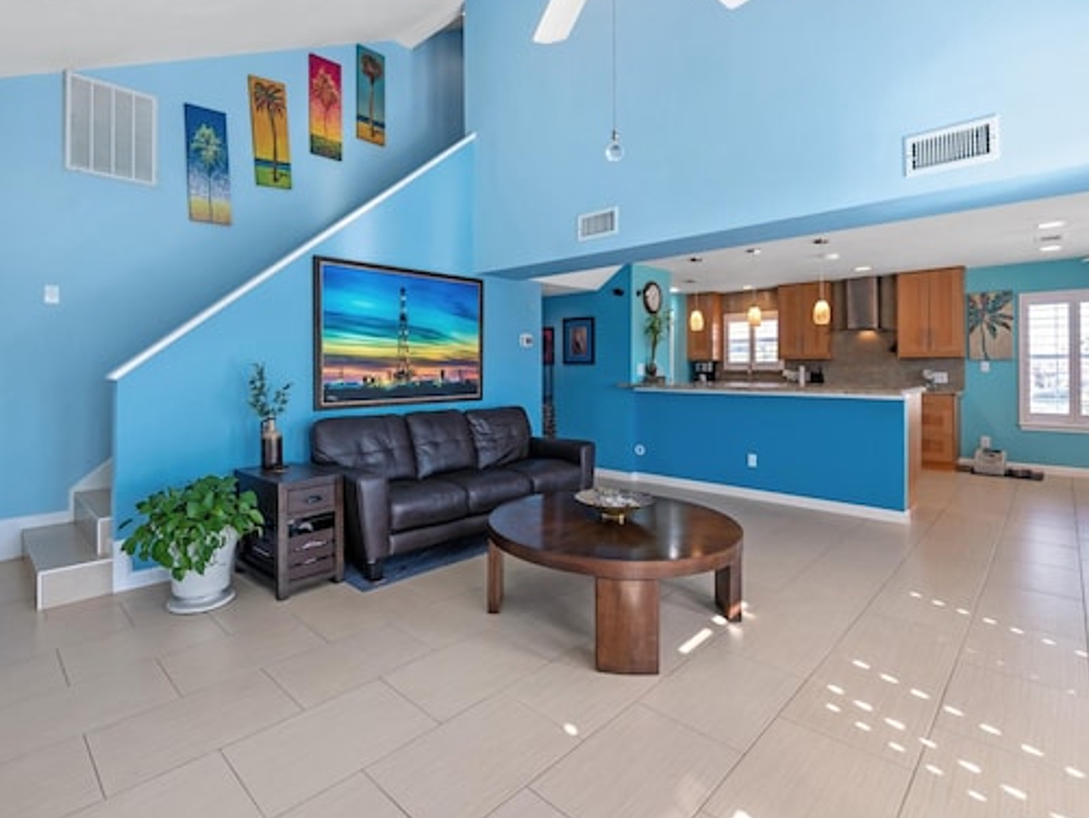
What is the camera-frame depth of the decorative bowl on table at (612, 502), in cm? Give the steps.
Edge pixels: (574, 494), (645, 506)
Actual span across the view ≈ 36.7 cm
Apparent span = √((645 − 574)² + (506 − 494)²) = 72 px
Focal length ≈ 560 px
Depth = focal length × actual span / apparent span = 560 × 36.7 / 72 = 285.4 cm
